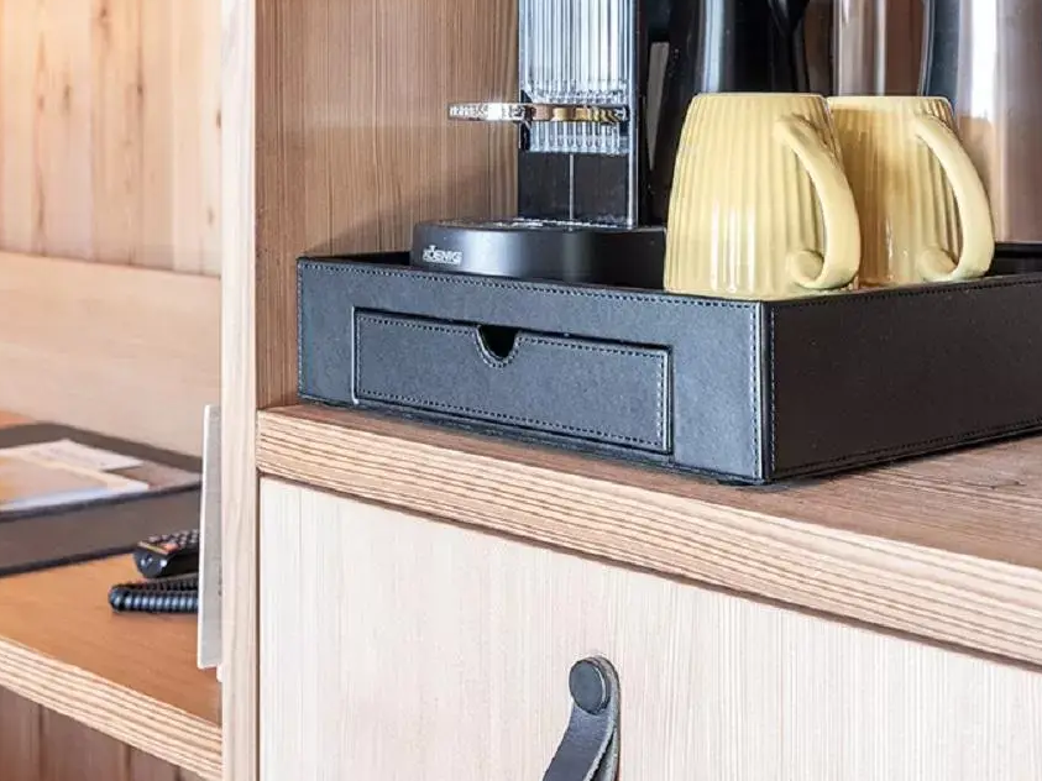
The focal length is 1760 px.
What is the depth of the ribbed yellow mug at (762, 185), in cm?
88.3
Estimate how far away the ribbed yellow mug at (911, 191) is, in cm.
94.6
